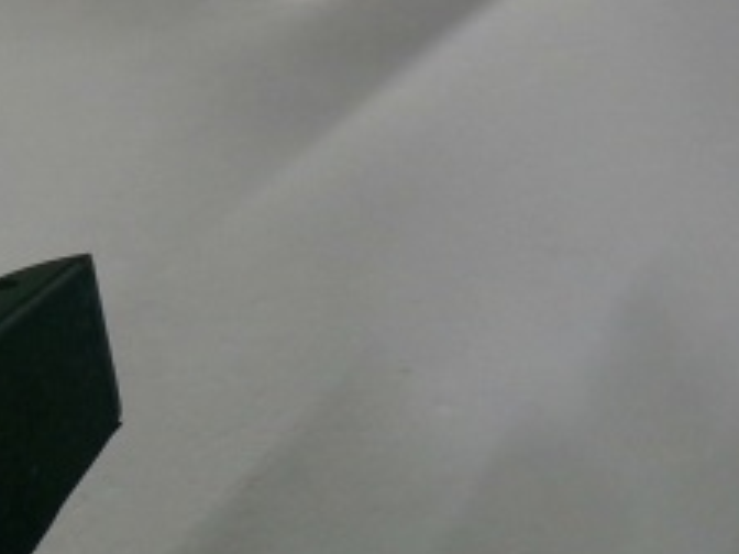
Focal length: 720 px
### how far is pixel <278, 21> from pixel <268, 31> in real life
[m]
0.004 metres

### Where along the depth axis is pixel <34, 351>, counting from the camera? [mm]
78 millimetres

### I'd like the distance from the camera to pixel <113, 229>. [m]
0.160 metres

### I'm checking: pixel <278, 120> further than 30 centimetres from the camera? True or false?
false

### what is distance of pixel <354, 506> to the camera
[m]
0.123 metres

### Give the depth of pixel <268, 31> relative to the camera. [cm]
18.8 centimetres

